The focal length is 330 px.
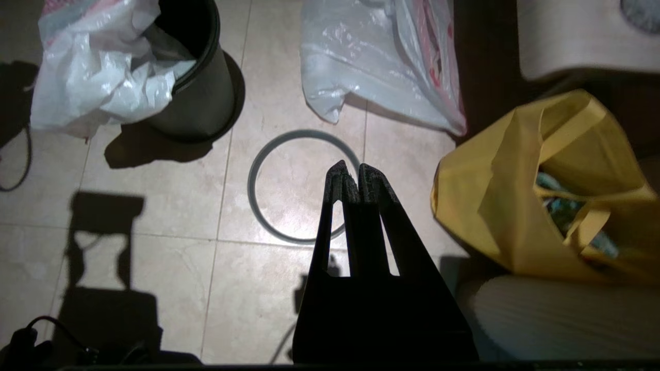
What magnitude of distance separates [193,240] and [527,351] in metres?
0.613

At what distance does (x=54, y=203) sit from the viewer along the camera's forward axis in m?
0.675

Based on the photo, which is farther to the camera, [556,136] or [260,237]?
[260,237]

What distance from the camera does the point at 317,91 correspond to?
0.697m

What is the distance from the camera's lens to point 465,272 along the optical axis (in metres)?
0.704

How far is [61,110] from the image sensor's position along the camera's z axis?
1.430 ft

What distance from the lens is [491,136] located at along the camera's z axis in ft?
1.791

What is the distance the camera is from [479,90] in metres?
0.779

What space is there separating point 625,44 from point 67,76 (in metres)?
0.687

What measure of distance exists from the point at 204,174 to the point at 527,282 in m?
0.639

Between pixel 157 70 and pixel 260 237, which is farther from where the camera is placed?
pixel 260 237

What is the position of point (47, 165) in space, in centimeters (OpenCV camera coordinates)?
(-60.7, -4.7, 68.9)

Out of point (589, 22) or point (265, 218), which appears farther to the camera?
point (265, 218)

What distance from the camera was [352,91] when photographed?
0.704m

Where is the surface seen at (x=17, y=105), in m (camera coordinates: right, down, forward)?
(-0.689, -0.179, 0.708)

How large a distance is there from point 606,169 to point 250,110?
645mm

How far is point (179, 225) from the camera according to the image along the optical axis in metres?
0.684
